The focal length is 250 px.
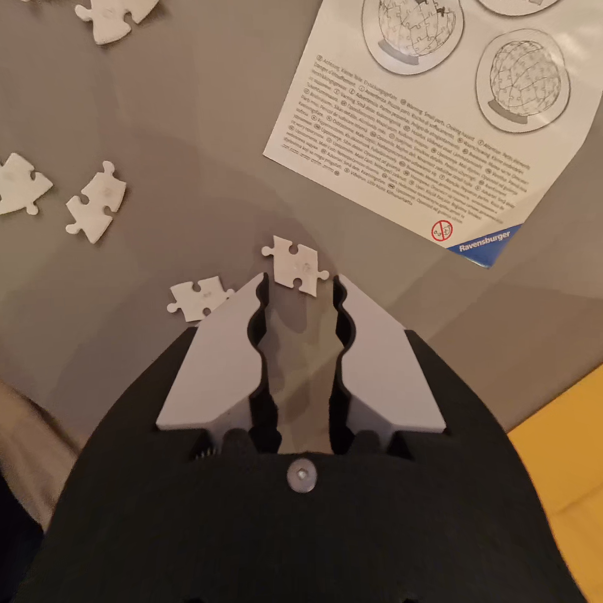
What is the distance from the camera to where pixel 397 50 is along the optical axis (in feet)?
0.426

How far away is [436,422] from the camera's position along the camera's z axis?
0.208 feet

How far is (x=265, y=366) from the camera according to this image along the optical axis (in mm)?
78

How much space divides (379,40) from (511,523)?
193mm

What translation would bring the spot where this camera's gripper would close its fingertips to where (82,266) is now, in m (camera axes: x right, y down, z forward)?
(-0.136, -0.007, 0.004)

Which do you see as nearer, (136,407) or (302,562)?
(302,562)

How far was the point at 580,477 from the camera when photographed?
0.129 meters

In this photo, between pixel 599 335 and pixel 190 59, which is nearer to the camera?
pixel 190 59

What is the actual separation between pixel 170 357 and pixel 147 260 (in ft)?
0.332

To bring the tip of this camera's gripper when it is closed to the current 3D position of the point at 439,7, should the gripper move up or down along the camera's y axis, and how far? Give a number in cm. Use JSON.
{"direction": "up", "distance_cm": 13.3}

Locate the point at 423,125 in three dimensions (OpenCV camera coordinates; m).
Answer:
(0.066, -0.095, 0.137)

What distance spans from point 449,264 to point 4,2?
275 mm

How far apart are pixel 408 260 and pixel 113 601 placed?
16.3 centimetres

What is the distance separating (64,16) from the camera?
0.130m

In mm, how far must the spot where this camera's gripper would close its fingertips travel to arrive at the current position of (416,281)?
71

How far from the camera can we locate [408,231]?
150mm

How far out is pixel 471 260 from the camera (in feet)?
0.500

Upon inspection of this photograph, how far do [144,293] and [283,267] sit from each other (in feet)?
0.292

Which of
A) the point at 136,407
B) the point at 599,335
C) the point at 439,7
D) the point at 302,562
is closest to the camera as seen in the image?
the point at 302,562

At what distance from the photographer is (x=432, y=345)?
16.4 centimetres

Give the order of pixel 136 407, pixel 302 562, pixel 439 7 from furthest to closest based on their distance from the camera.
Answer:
pixel 439 7 → pixel 136 407 → pixel 302 562

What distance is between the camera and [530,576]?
39 mm

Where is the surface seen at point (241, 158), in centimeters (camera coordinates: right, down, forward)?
(-3.4, -8.1, 14.3)

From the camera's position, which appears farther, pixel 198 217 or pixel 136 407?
pixel 198 217

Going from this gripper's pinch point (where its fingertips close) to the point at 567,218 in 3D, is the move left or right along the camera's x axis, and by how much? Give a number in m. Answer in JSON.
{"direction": "right", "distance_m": 0.153}

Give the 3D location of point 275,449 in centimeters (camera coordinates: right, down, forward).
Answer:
(-1.9, 10.5, 17.9)

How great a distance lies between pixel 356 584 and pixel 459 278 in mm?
157
